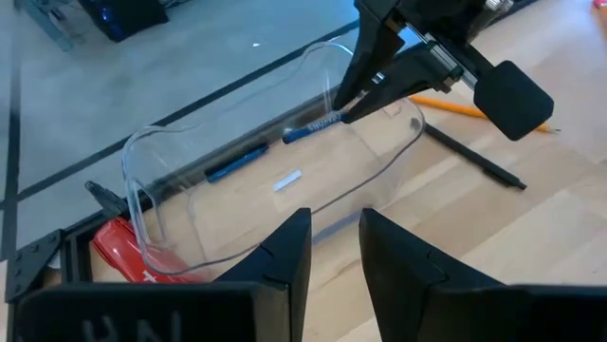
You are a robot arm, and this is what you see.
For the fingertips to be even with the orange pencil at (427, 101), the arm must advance 12.5 in.
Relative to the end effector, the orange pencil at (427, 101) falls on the right.
